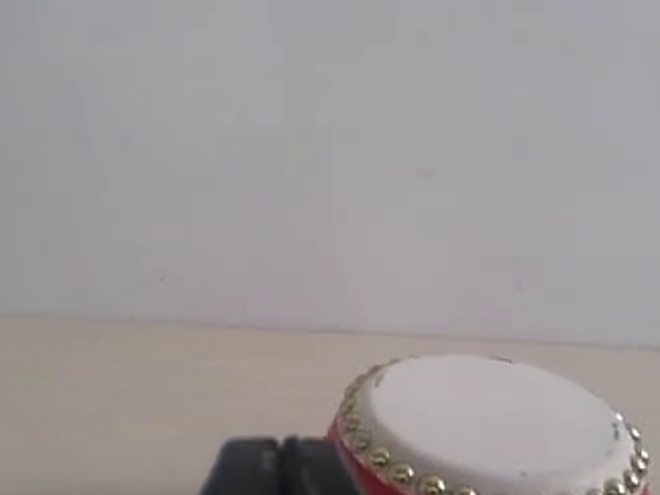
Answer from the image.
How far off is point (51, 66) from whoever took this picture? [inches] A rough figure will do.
Roughly 25 inches.
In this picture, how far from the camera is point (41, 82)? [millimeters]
Roughly 650 millimeters.
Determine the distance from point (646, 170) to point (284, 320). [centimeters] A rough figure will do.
Roughly 28 centimeters.
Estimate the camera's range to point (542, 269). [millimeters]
Roughly 740 millimeters.
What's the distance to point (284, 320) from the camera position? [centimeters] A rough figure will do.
Roughly 74 centimeters.
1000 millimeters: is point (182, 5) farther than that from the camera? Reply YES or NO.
NO.
